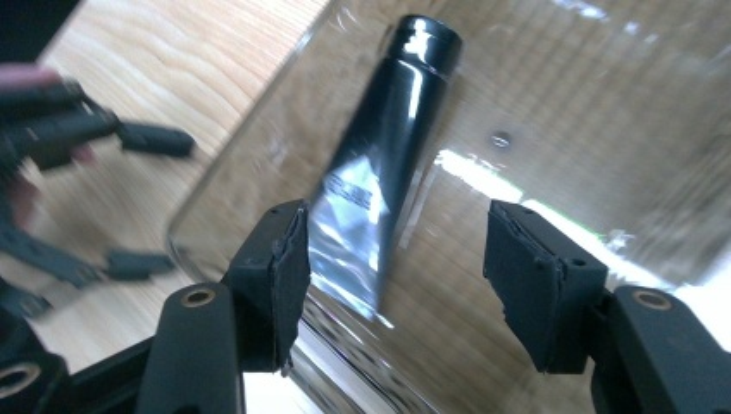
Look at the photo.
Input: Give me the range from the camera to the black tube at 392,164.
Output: 18.3cm.
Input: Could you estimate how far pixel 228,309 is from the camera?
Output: 6.4cm.
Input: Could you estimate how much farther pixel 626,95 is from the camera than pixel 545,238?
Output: 10.0cm.
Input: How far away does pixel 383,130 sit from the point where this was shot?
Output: 18.5cm.
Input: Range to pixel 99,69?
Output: 29.5cm.
